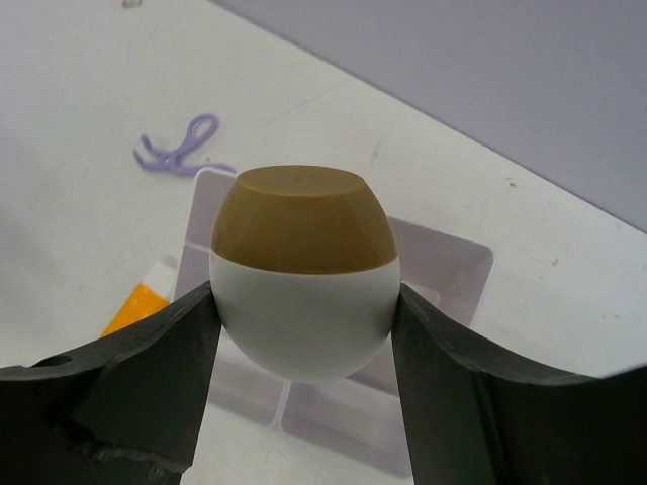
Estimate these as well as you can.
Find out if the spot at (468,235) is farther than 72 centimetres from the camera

No

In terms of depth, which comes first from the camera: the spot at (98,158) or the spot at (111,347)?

spot at (111,347)

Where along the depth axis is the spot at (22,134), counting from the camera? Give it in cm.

45.5

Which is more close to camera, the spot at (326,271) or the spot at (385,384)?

spot at (326,271)

